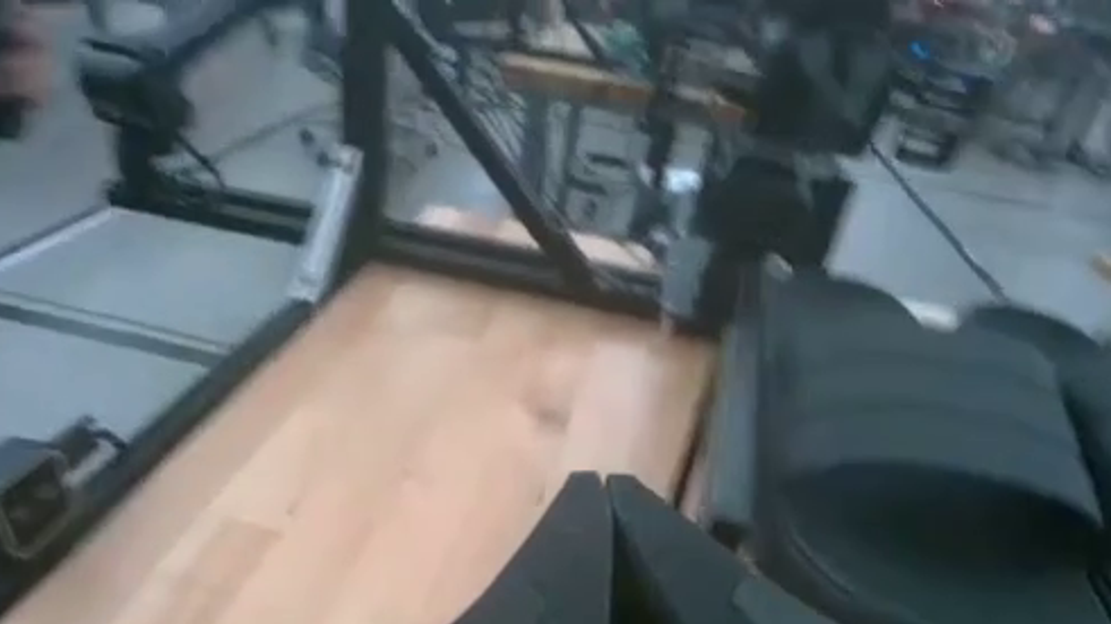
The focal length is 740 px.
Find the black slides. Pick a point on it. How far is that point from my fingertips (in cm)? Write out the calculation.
Where the fingertips would meet: pixel (596, 529), depth ≈ 10.9 cm
Black slides: pixel (910, 462), depth ≈ 20.4 cm
Ahead = object depth − fingertip depth = 20.4 − 10.9 = 9.5 cm
Right of the fingertips ≈ 9.7 cm
Down from the fingertips ≈ -0.2 cm
Distance = √(ahead² + right² + down²) = √(9.5² + 9.7² + (-0.2)²) = 13.6 cm
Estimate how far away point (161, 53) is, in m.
0.71
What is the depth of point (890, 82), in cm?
41.9
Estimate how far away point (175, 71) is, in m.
0.72
